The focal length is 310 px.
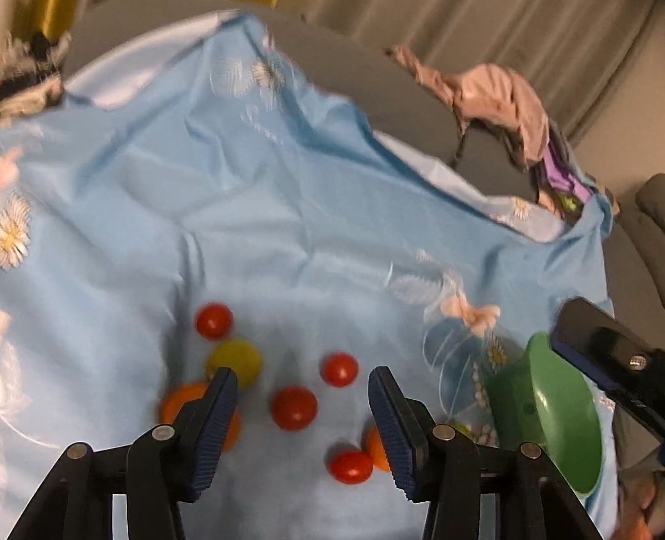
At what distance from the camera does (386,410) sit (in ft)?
0.299

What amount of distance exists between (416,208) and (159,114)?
418 mm

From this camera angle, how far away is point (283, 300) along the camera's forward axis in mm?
261

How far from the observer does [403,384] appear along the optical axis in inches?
10.29

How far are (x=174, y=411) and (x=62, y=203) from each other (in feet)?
0.733

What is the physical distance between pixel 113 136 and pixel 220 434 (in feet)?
1.132

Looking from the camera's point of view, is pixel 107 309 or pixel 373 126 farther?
pixel 373 126

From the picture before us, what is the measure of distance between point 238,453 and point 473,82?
0.713 m

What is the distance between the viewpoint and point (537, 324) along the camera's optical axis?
0.494 metres

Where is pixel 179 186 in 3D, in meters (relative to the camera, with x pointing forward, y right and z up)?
(0.287, -0.157, 0.090)

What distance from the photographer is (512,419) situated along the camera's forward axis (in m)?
0.214

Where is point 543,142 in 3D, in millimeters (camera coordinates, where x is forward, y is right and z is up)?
(514, 456, 280)

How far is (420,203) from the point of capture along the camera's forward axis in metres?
0.520

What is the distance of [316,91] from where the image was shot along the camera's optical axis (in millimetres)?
408

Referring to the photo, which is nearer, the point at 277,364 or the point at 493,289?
the point at 277,364

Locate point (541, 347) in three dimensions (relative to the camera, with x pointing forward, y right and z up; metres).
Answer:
(0.311, 0.259, -0.089)

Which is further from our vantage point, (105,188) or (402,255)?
(402,255)

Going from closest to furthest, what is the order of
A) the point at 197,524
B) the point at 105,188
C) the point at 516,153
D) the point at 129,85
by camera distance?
the point at 197,524 < the point at 105,188 < the point at 129,85 < the point at 516,153

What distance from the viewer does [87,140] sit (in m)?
0.248

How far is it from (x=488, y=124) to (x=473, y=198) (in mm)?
187

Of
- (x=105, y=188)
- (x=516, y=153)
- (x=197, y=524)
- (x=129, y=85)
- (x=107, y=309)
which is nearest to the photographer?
(x=197, y=524)

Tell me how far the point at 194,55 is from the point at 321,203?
0.302 m

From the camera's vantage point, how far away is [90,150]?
0.237 metres
